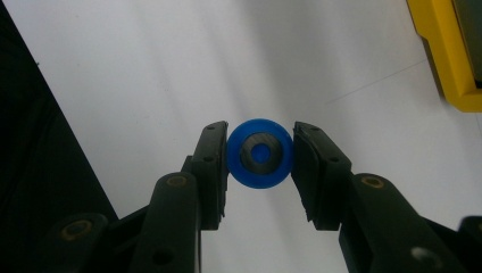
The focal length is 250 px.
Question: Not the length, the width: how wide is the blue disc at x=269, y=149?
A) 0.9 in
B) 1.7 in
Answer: A) 0.9 in

